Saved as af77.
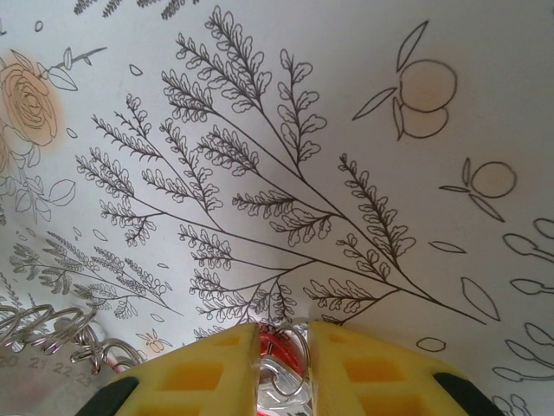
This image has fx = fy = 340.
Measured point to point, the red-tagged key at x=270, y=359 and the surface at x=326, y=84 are 0.077 m apart.
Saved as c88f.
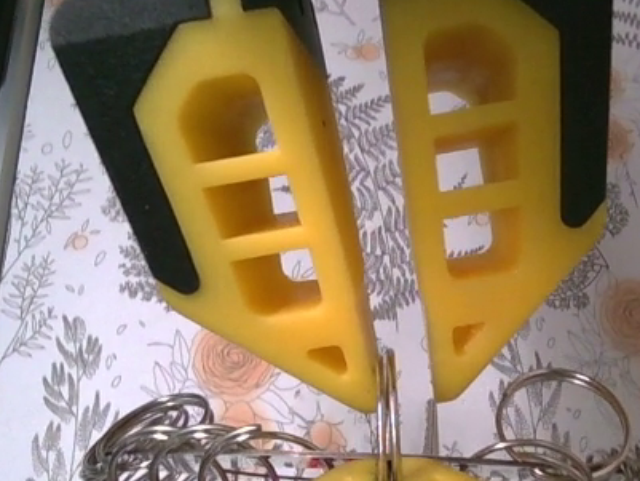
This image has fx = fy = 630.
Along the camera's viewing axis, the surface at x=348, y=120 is 0.349 m out.
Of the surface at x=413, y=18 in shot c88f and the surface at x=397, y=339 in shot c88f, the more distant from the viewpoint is the surface at x=397, y=339 in shot c88f.
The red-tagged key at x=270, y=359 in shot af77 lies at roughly 0.098 m from the camera.
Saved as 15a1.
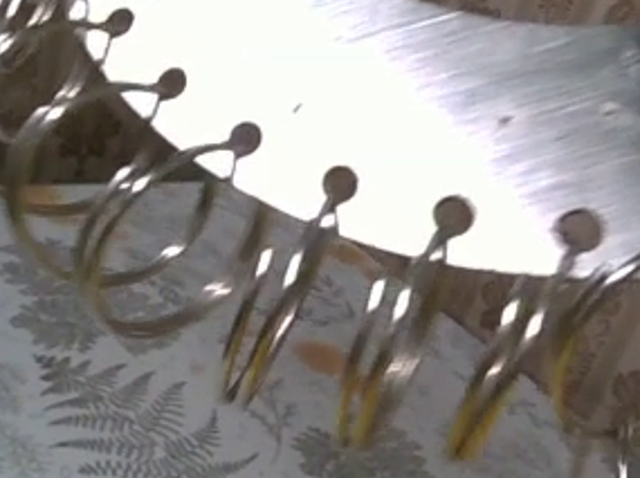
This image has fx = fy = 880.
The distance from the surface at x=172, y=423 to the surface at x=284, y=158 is 0.446 m.
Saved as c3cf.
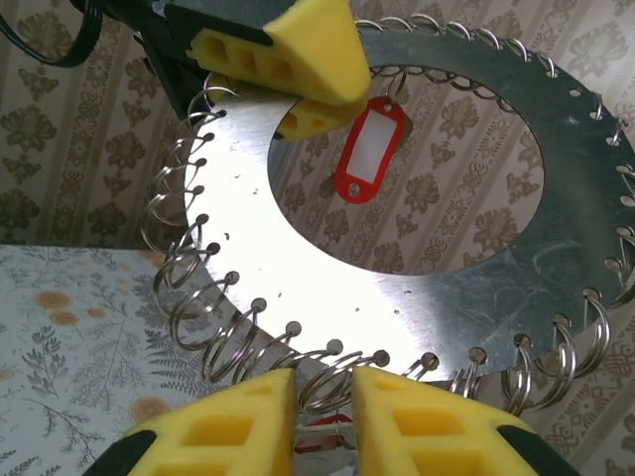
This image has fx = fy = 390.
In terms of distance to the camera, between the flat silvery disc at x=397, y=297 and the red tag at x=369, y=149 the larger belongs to the red tag.
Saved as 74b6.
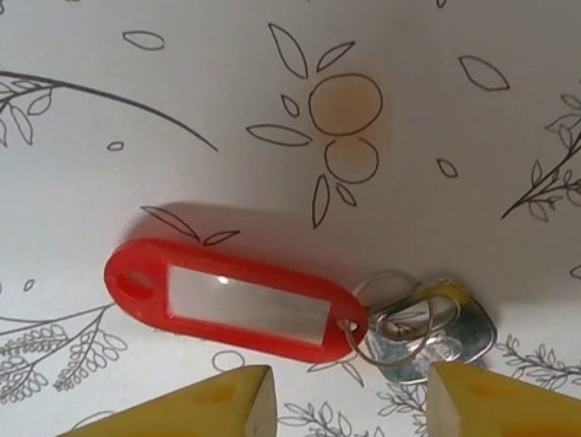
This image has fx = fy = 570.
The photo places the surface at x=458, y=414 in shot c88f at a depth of 0.275 m.
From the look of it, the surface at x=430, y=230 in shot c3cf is 0.663 m from the camera.
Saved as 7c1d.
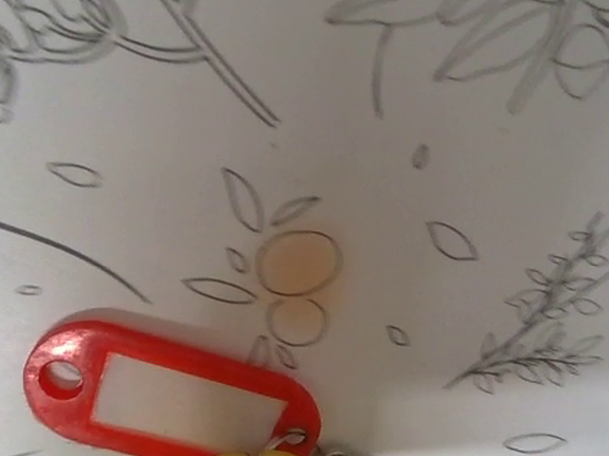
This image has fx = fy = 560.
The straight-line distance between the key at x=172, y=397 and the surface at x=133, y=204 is 0.033 m.
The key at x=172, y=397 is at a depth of 0.090 m.
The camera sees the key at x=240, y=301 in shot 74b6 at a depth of 0.112 m.
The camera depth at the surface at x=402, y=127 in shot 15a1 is 0.085 m.
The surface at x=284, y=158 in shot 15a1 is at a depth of 0.087 m.
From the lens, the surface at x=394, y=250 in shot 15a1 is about 0.082 m away.
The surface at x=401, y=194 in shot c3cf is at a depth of 0.707 m.
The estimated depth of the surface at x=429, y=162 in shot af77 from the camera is 0.063 m.
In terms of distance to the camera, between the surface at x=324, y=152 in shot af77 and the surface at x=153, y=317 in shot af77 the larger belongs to the surface at x=153, y=317 in shot af77.
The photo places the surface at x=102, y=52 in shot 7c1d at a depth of 0.074 m.
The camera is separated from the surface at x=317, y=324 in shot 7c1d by 0.091 m.
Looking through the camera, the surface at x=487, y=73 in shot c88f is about 0.085 m away.
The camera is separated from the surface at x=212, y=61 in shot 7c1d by 0.077 m.
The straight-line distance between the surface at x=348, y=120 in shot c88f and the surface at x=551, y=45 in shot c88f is 0.280 m.
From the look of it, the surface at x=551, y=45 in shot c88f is 0.073 m from the camera.
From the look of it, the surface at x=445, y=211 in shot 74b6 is 0.102 m from the camera.
